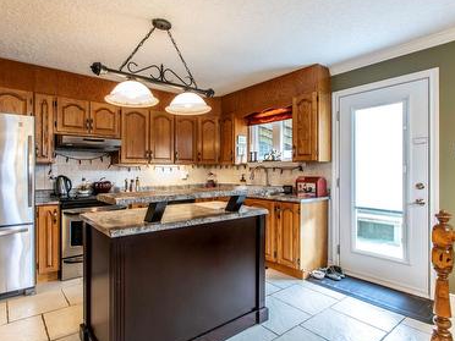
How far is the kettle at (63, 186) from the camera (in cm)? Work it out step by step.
Opposite edges: (62, 174), (62, 197)
Actual size ≈ 28.8 cm
Size in pixels = 197 - 174 = 23 px
Focal length ≈ 280 px
Depth = focal length · actual size / size in pixels = 280 · 28.8 / 23 = 350.6 cm
